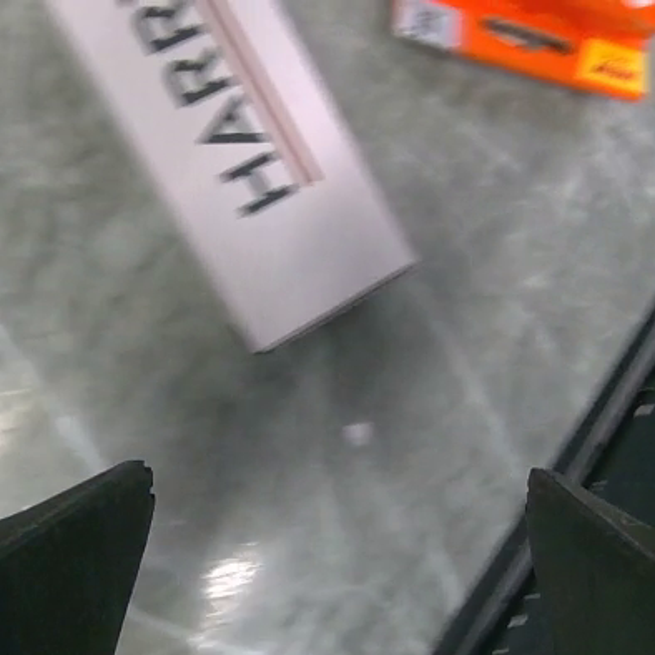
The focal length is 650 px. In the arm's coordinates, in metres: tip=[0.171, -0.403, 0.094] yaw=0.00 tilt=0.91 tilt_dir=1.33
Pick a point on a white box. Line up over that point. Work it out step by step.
White box: at (223, 107)
Where the gripper would land: (280, 452)
Error right in the picture ≈ -0.024 m
Error up in the picture ≈ 0.100 m
Picture right, in the arm's axes = (cos(yaw), sin(yaw)) = (cos(0.00), sin(0.00)) = (1.000, 0.000)
Picture up, in the arm's axes = (-sin(yaw), cos(yaw)) = (0.000, 1.000)
Move = error right · picture right + error up · picture up = -0.024 · (1.000, 0.000) + 0.100 · (0.000, 1.000) = (-0.024, 0.100) m
Target = tip + move = (0.171, -0.403) + (-0.024, 0.100) = (0.147, -0.303) m
Distance to move = √((-0.024)² + 0.100²) = 0.103 m
Already lined up (within 0.02 m)? 0.103 ≥ 0.02, so no
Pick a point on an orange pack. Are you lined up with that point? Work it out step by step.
Orange pack: at (586, 45)
Where the gripper would land: (280, 452)
Error right in the picture ≈ 0.105 m
Error up in the picture ≈ 0.147 m
Picture right, in the arm's axes = (cos(yaw), sin(yaw)) = (cos(0.00), sin(0.00)) = (1.000, 0.000)
Picture up, in the arm's axes = (-sin(yaw), cos(yaw)) = (0.000, 1.000)
Move = error right · picture right + error up · picture up = 0.105 · (1.000, 0.000) + 0.147 · (0.000, 1.000) = (0.105, 0.147) m
Target = tip + move = (0.171, -0.403) + (0.105, 0.147) = (0.276, -0.256) m
Distance to move = √(0.105² + 0.147²) = 0.181 m
Lined up (within 0.02 m)? 0.181 ≥ 0.02, so no
